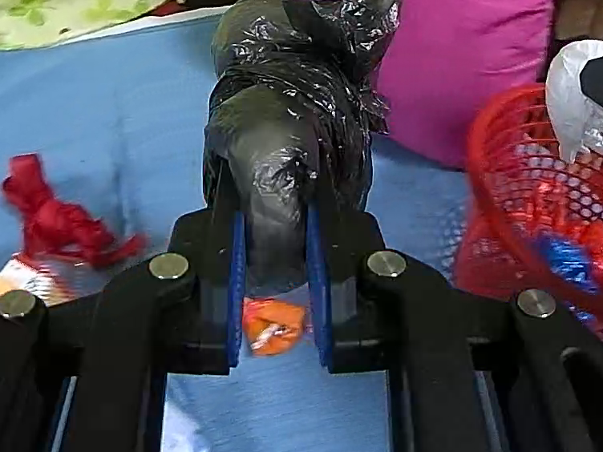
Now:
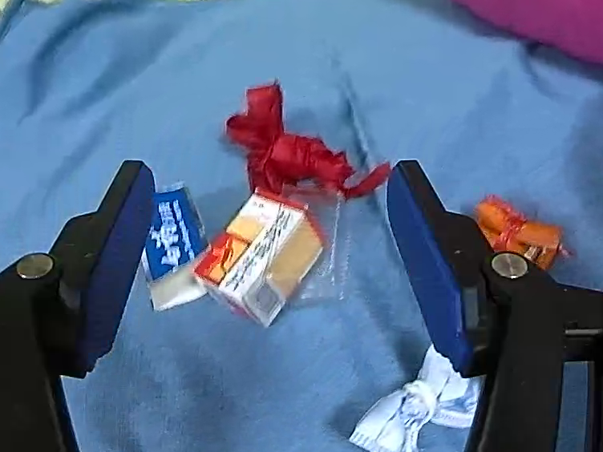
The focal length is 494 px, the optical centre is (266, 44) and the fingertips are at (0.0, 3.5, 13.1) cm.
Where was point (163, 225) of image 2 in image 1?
out of view
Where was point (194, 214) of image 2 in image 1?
out of view
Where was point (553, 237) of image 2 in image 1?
[300, 315]
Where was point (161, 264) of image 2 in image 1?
out of view
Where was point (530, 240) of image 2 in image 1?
[273, 317]
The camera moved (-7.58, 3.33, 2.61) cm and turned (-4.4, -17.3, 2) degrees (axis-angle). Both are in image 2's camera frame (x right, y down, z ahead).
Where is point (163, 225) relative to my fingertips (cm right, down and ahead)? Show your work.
In image 1: out of view, so can't triangulate
Depth ≈ 35.9 cm
Right of the camera ≈ -8.1 cm
Down from the camera ≈ 14.1 cm
From the fingertips = (right, down, depth) − fingertips = (-8.1, 14.1, 35.9) − (0.0, 3.5, 13.1) = (-8.1, 10.6, 22.8) cm
Between the fingers? no
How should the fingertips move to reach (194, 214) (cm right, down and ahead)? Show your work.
In image 1: out of view, so can't triangulate
Depth ≈ 36.6 cm
Right of the camera ≈ -5.7 cm
Down from the camera ≈ 13.2 cm
From the fingertips = (right, down, depth) − fingertips = (-5.7, 13.2, 36.6) − (0.0, 3.5, 13.1) = (-5.7, 9.7, 23.5) cm
Between the fingers? no
